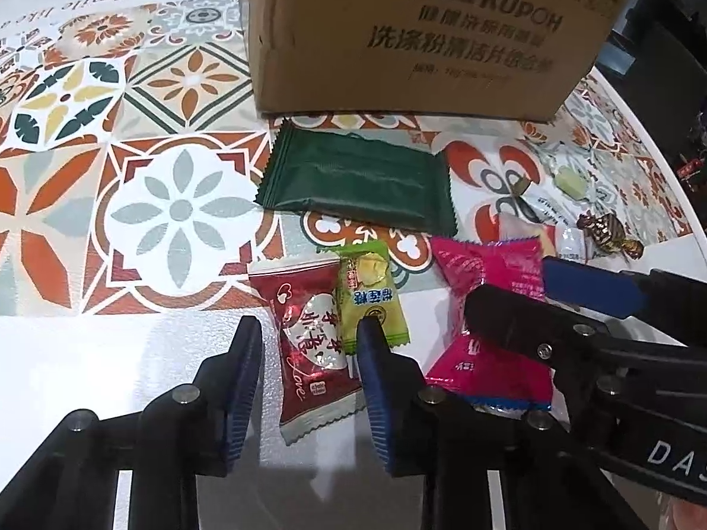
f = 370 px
- If one sentence says the pink packet at pixel (497, 378) is not left of centre and another says the pink packet at pixel (497, 378) is not right of centre, which sentence is wrong, the second or the first?
1: the second
2: the first
- 1
- After swapping the pink packet at pixel (497, 378) with the dark red snack packet at pixel (319, 389), is the pink packet at pixel (497, 378) on the right or left side of the dark red snack packet at pixel (319, 389), as seen by the camera?
1: left
2: right
- 1
- If the robot must leave behind whichever item appears nearer the bottom of the photo, which of the pink packet at pixel (497, 378) or the green packet at pixel (338, 175) does it take?
1: the green packet
2: the pink packet
- 1
- If this photo were converted to a disparity image with closer points shown lighter, which would be lighter, the green packet at pixel (338, 175) or the dark red snack packet at pixel (319, 389)?
1: the green packet
2: the dark red snack packet
- 2
- A robot must accept the correct claim about distance to the camera. Which does it accept: the dark red snack packet at pixel (319, 389) is nearer or the green packet at pixel (338, 175) is nearer?
1: the green packet is nearer
2: the dark red snack packet is nearer
- 2
